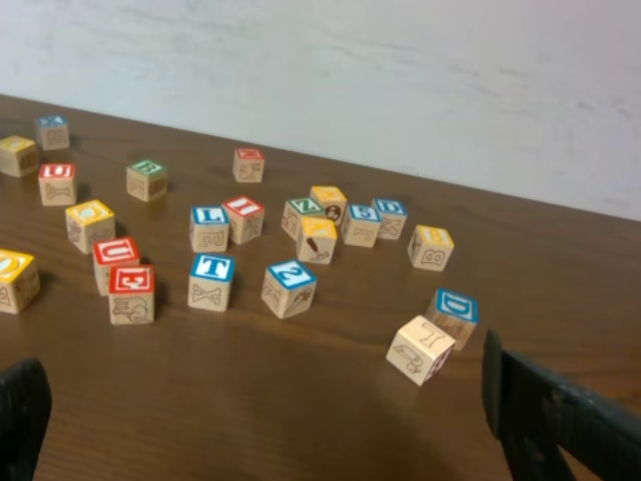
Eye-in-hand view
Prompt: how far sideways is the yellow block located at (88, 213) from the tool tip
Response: 144 mm left.

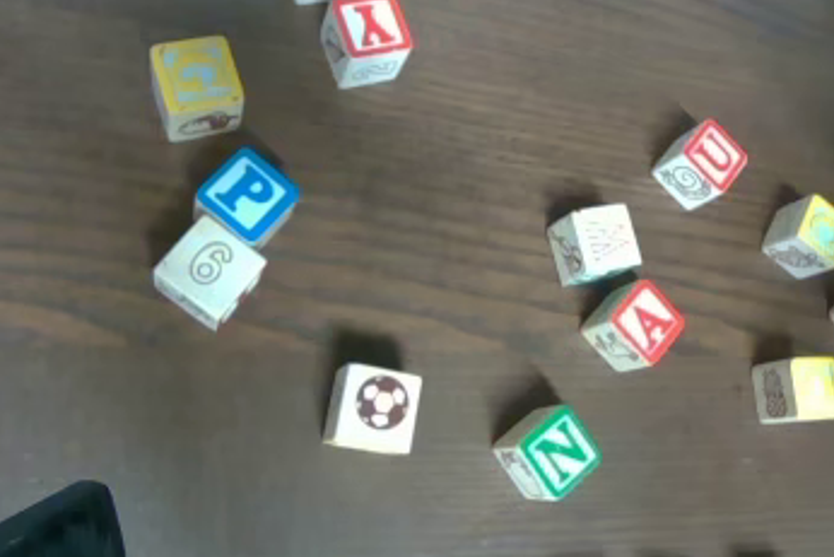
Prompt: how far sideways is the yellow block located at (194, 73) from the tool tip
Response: 119 mm left.

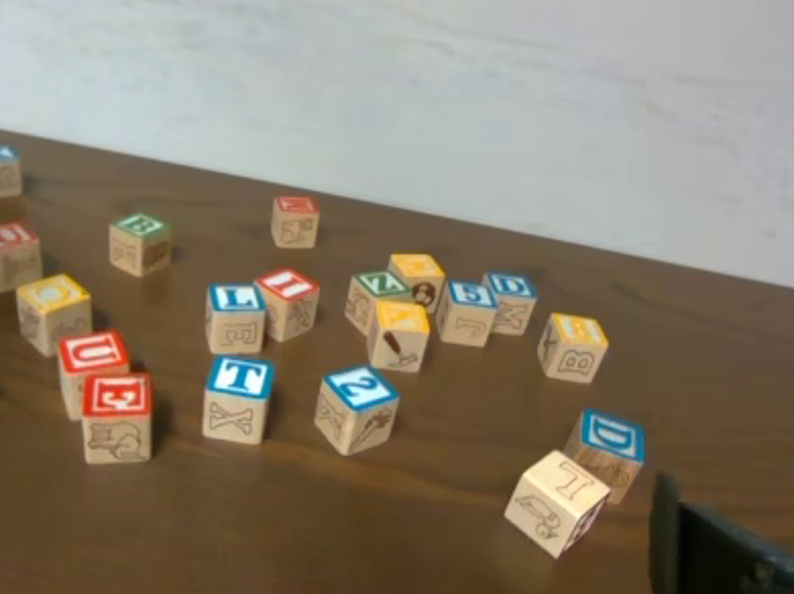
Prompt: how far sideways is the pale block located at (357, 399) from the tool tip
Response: 20 mm right.

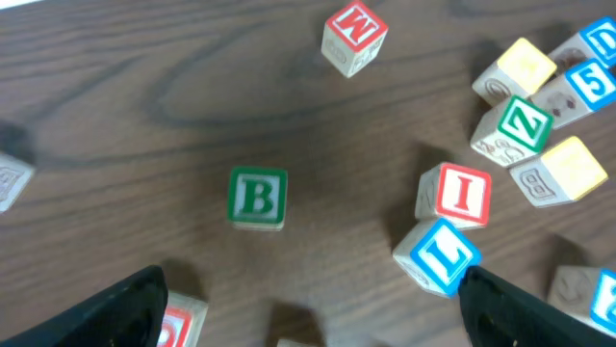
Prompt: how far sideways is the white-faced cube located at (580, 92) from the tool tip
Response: 172 mm right.

